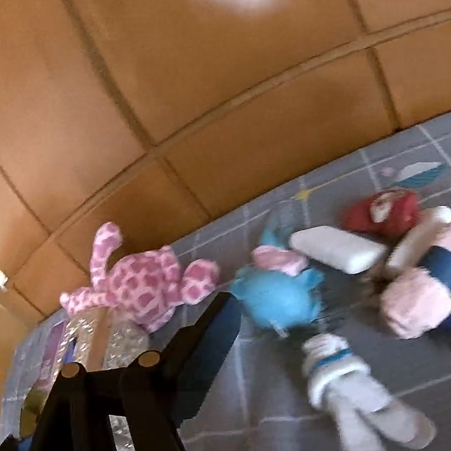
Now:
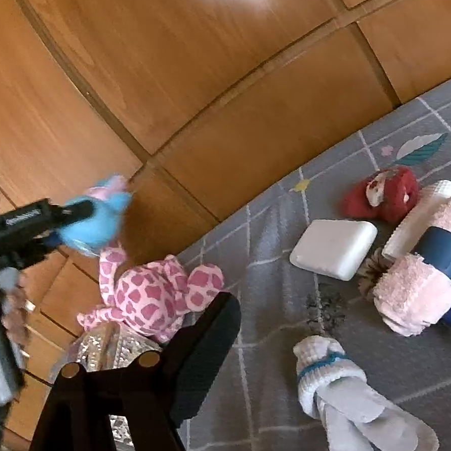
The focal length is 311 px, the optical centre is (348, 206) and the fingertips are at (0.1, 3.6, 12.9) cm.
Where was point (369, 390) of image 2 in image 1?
[375, 384]
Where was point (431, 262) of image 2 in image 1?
[435, 276]
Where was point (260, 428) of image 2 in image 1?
[261, 418]
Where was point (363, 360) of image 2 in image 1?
[366, 357]
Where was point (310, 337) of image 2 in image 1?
[320, 335]
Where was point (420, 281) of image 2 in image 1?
[424, 291]
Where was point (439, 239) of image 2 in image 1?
[441, 257]
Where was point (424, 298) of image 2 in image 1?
[427, 305]
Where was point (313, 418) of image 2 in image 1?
[317, 409]
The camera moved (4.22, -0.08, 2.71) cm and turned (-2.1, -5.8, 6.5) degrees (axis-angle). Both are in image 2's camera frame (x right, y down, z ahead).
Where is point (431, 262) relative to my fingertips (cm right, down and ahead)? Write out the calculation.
In image 1: (435, 276)
Lens distortion: small
Corrected for the turn = (435, 276) rotated by (2.1, 5.8, -6.5) degrees = (476, 254)
Shift in x = 476 - 431 = 45 px
Pixels from centre = 476 - 348 = 128 px
Depth = (focal length * move right - pixels from centre * move ahead) / shift = (311 * 4.22 - 128 * 2.71) / 45 = (1312.42 - 346.88) / 45 = 965.54 / 45 = 21.5 cm
Right of the camera: about 5.9 cm
Down from the camera: about 4.0 cm
Offset = (right, down, depth) - fingertips = (5.9, 4.0, 21.5) - (0.1, 3.6, 12.9) = (5.8, 0.4, 8.6) cm
Is that point where the fingertips would close? no
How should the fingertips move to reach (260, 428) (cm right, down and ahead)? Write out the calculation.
In image 1: (261, 418)
Lens distortion: too large to triangulate
Depth by eye: about 21.5 cm
Right of the camera: about -7.8 cm
Down from the camera: about 19.6 cm
Offset = (right, down, depth) - fingertips = (-7.8, 19.6, 21.5) - (0.1, 3.6, 12.9) = (-7.9, 16.0, 8.6) cm
Is that point where the fingertips would close? no
